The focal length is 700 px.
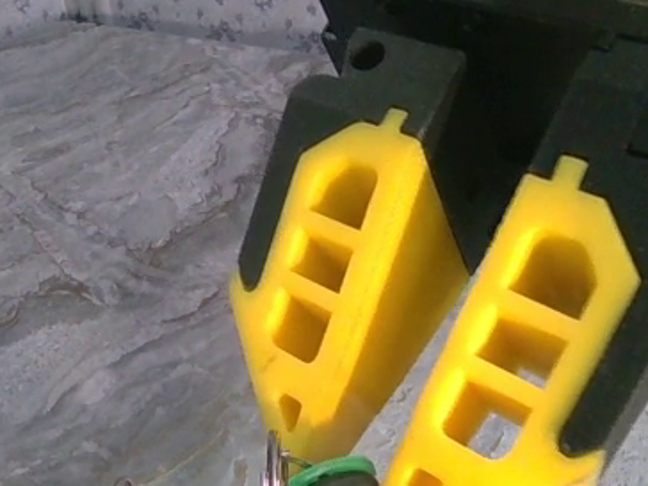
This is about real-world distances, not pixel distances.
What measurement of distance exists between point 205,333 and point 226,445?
0.076 m

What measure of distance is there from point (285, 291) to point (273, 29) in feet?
2.371

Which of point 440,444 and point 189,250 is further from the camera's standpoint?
point 189,250

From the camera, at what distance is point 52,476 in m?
0.289

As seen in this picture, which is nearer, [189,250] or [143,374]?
[143,374]

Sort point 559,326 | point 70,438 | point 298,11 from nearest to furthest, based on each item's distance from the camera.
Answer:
point 559,326, point 70,438, point 298,11

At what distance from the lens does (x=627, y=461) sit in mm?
305

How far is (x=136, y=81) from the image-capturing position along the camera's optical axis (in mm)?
645

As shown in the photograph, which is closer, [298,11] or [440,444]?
[440,444]

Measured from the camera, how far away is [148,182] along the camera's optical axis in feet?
1.618

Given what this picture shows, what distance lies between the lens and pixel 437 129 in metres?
0.113

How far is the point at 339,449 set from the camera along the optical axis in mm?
121

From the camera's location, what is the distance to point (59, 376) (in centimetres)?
33.7

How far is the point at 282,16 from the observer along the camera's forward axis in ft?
2.568

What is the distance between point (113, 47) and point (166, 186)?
0.984ft

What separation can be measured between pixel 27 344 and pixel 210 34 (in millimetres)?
568

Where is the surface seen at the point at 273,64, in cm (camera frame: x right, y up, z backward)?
(-5.0, 16.9, -67.4)

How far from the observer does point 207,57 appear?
69.0 centimetres

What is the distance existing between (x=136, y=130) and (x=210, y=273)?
206 mm

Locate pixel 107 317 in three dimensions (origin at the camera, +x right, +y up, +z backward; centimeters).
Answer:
(-11.9, -4.1, -37.4)

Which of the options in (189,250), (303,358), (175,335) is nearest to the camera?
(303,358)

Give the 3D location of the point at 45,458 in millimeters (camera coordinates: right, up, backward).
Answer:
(-125, -96, -296)
